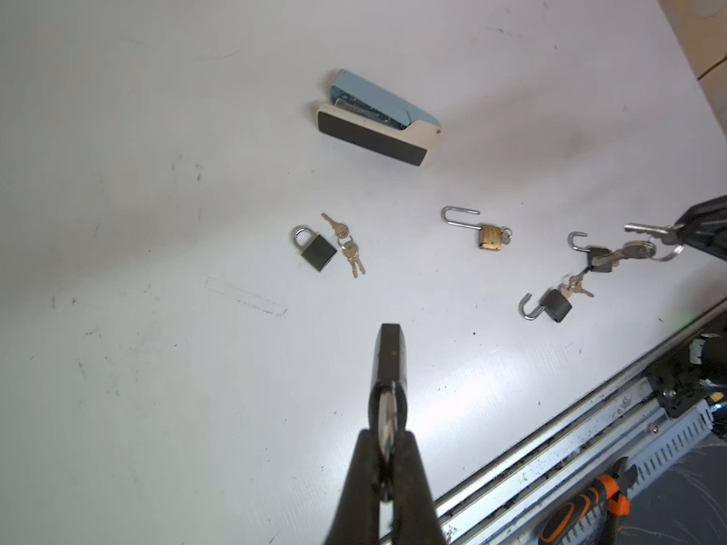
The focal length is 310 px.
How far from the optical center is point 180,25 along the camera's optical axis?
39.9 cm

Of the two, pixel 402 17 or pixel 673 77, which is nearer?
pixel 402 17

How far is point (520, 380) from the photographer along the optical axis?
0.38 meters

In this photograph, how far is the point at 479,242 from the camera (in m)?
0.40

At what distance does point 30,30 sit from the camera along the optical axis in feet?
1.25

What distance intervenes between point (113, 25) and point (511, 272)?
0.56 m

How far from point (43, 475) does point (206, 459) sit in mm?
142

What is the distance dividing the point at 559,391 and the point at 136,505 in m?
0.49

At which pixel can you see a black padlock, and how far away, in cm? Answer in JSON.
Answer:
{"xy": [390, 353], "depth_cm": 10.6}

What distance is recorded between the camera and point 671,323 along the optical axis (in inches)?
16.38

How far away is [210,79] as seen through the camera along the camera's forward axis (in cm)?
39.2

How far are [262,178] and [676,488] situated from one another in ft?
2.15

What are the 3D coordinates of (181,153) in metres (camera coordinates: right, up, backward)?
(-0.207, 0.128, -0.377)

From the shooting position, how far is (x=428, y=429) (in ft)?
1.19

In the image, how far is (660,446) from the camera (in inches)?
15.15

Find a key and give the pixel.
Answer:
(646, 229)

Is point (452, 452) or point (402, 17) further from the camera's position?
point (402, 17)

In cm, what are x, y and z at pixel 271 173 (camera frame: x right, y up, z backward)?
(-10.7, 11.0, -38.4)

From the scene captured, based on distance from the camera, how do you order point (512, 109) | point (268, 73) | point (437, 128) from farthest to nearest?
point (512, 109) > point (268, 73) > point (437, 128)
